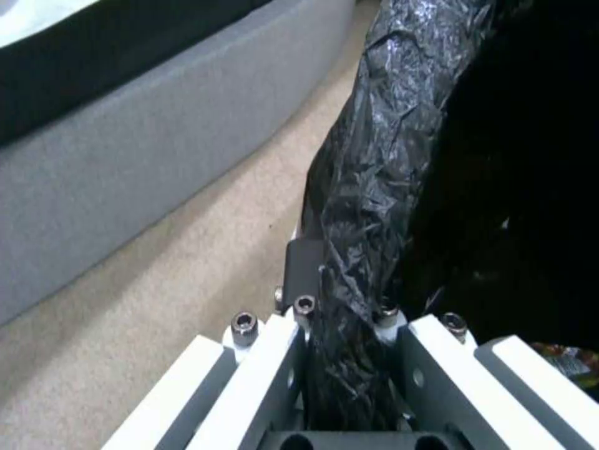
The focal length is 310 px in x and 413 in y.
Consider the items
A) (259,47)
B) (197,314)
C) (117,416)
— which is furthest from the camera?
(259,47)

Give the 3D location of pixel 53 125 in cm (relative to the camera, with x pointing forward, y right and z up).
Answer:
(33.0, -26.9, 8.4)

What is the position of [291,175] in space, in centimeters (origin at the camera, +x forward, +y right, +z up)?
(58.4, -1.9, 7.4)

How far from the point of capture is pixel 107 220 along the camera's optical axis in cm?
43.0

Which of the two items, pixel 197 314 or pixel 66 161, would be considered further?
pixel 197 314

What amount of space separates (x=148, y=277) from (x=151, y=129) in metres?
0.160

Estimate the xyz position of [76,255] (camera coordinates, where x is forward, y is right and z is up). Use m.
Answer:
(0.420, -0.310, -0.029)

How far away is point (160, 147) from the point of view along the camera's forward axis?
1.455 feet

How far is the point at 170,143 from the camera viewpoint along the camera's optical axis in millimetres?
453

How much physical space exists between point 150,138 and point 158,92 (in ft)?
0.163

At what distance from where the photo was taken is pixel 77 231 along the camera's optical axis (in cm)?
40.5

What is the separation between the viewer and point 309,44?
0.657 meters

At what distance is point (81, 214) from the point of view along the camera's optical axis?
15.65 inches

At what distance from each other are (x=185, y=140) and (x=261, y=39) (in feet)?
0.606

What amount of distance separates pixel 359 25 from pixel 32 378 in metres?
1.016

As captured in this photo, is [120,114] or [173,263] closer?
[120,114]

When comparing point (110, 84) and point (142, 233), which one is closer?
point (110, 84)

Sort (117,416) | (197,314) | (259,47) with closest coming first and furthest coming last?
(117,416) → (197,314) → (259,47)

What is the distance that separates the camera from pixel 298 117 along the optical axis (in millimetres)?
694

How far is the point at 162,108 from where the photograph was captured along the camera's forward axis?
1.382ft

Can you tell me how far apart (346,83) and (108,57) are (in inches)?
22.63

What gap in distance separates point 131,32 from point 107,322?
0.278 metres

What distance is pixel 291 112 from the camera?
676 mm
